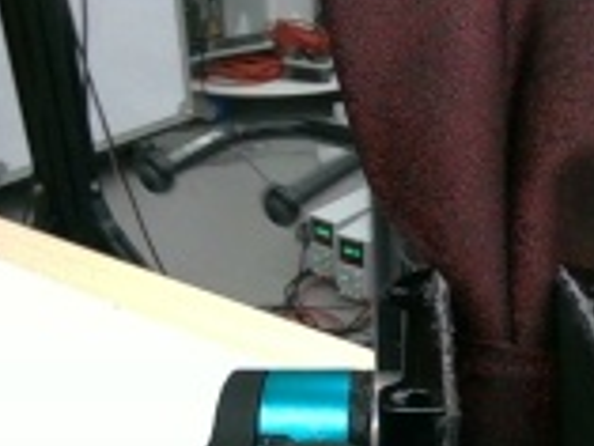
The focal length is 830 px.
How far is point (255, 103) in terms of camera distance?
2.951 meters

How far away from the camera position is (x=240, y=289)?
1.872 metres

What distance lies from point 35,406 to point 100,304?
10.9 centimetres

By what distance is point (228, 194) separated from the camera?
7.719ft

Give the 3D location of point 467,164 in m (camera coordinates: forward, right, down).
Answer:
(0.085, 0.018, -0.006)

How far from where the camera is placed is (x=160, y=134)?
2.641 meters

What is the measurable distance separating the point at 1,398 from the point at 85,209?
105.8 cm

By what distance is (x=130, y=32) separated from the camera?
2448 millimetres

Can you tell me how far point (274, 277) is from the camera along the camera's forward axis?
6.267ft

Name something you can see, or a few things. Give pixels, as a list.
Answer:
- dark red bow tie (520,100)

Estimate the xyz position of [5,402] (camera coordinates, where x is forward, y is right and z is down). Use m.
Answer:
(0.465, -0.156, 0.099)

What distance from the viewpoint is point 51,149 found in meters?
1.455

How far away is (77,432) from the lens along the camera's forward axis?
17.15 inches
